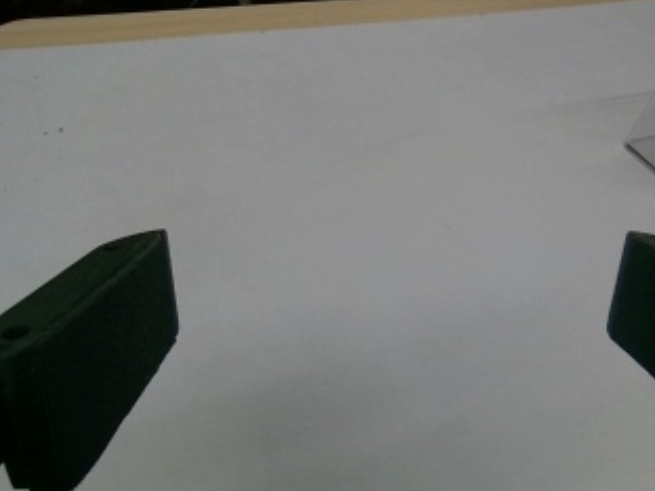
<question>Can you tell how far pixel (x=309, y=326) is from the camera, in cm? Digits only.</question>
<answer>19.7</answer>
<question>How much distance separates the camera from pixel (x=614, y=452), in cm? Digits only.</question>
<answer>16.3</answer>
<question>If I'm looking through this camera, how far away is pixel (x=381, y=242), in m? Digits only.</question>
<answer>0.227</answer>
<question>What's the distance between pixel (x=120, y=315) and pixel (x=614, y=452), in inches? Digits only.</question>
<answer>7.0</answer>
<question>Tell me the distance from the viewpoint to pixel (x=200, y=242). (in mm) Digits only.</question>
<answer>225</answer>
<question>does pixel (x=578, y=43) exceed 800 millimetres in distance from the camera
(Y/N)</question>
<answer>N</answer>
